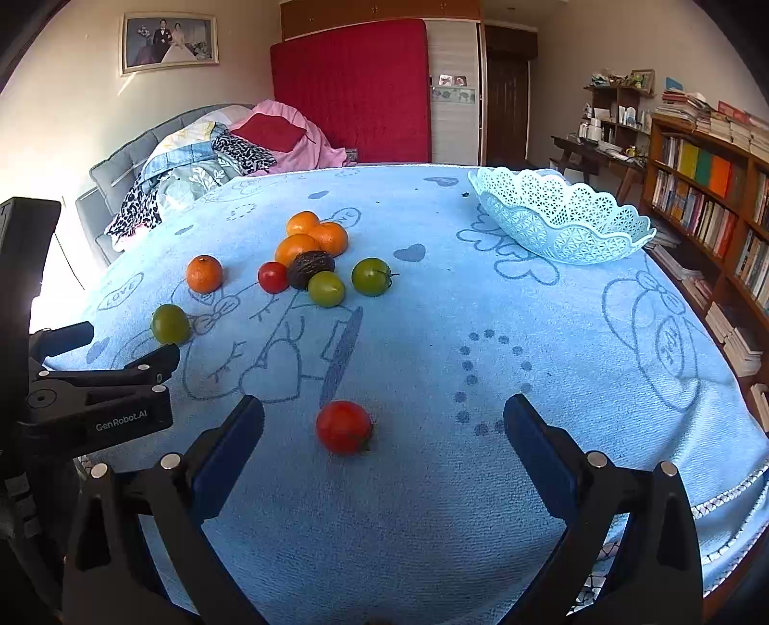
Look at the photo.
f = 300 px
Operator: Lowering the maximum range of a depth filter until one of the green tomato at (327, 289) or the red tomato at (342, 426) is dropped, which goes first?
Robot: the green tomato
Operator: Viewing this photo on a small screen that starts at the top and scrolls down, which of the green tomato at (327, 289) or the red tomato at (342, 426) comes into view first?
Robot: the green tomato
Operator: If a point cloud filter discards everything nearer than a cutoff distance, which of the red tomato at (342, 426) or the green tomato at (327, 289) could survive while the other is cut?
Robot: the green tomato
